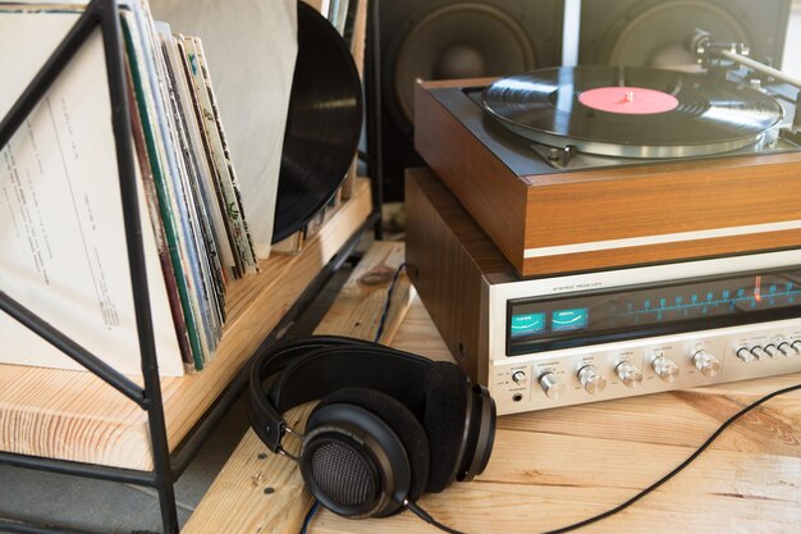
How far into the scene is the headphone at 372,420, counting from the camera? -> 100.1 cm
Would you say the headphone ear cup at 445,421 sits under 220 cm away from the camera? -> Yes
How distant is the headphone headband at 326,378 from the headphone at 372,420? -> 21.7 cm
